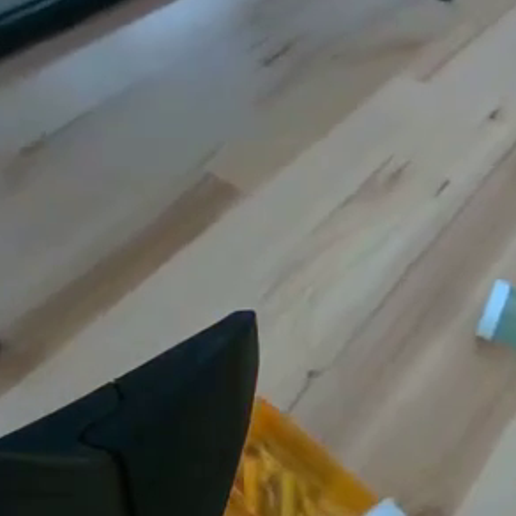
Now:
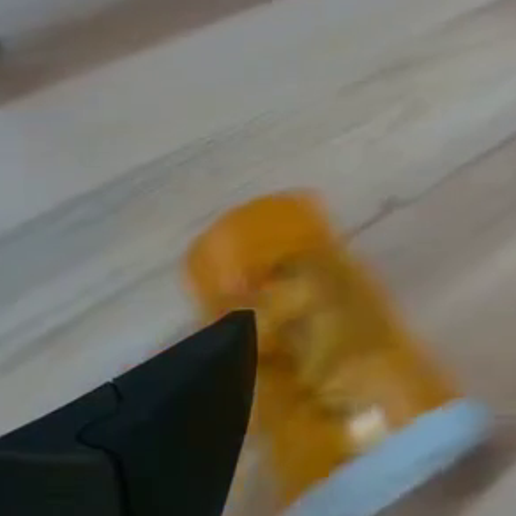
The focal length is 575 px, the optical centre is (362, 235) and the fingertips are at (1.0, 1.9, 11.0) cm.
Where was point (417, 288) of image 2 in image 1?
[343, 434]
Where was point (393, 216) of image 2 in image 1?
[314, 385]
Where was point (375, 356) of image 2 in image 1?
[324, 498]
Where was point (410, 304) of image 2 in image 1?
[339, 448]
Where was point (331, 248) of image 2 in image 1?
[281, 426]
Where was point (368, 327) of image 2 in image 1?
[312, 477]
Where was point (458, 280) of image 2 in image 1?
[370, 417]
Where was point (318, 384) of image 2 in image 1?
out of view
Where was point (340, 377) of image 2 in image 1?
out of view
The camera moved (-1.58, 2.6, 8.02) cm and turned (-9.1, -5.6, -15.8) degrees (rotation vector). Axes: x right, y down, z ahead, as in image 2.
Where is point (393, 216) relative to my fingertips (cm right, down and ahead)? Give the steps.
Same point in image 1: (314, 385)
Lens distortion: small
Corrected for the turn = (314, 385) rotated by (9.1, 5.6, 15.8) degrees = (345, 281)
Disparity in y = 281 - 216 = 65 px
Pixels from centre = 281 - 235 = 46 px
Depth = (focal length * move down - pixels from centre * move ahead) / disparity = (575 * 2.6 - 46 * 8.02) / 65 = (1495 - 368.92) / 65 = 1126.08 / 65 = 17.3 cm
Right of the camera = (x - centre x) * depth / focal length = (393 - 362) * 17.3 / 575 = 0.9 cm
Down from the camera = (y - centre y) * depth / focal length = (216 - 235) * 17.3 / 575 = -0.6 cm
Offset = (right, down, depth) - fingertips = (0.9, -0.6, 17.3) - (1.0, 1.9, 11.0) = (-0.1, -2.5, 6.3) cm
Would closing now pinch that exact spot? no
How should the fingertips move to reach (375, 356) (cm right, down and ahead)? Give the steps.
Same point in image 1: (324, 498)
Lens distortion: small
Corrected for the turn = (324, 498) rotated by (9.1, 5.6, 15.8) degrees = (326, 383)
Disparity in x = 326 - 375 = -49 px
Pixels from centre = 326 - 362 = -36 px
Depth = (focal length * move right - pixels from centre * move ahead) / disparity = (575 * (-1.58) - (-36) * 8.02) / (-49) = (-908.5 - (-288.72)) / (-49) = -619.78 / (-49) = 12.6 cm
Right of the camera = (x - centre x) * depth / focal length = (375 - 362) * 12.6 / 575 = 0.3 cm
Down from the camera = (y - centre y) * depth / focal length = (356 - 235) * 12.6 / 575 = 2.7 cm
Offset = (right, down, depth) - fingertips = (0.3, 2.7, 12.6) - (1.0, 1.9, 11.0) = (-0.7, 0.8, 1.6) cm
Would closing now pinch that exact spot? maybe
